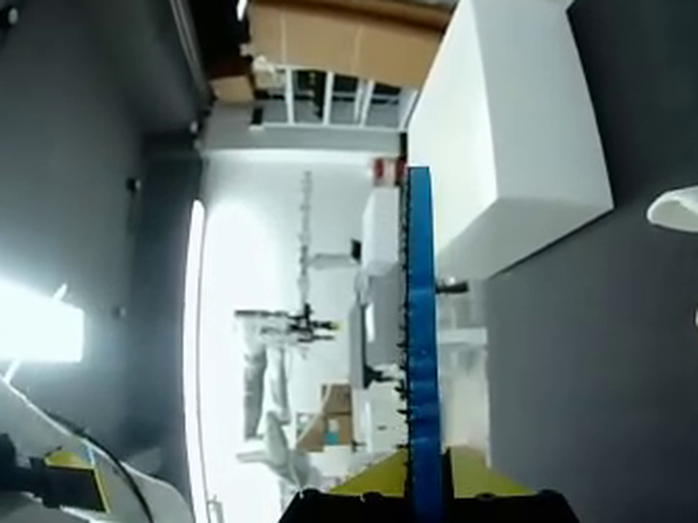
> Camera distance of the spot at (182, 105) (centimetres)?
The spot at (182, 105) sits about 471 cm away.
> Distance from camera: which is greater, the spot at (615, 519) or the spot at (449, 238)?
Farther: the spot at (449, 238)
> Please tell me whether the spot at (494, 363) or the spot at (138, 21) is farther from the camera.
Looks like the spot at (138, 21).
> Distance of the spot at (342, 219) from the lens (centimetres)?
The depth is 511 cm.
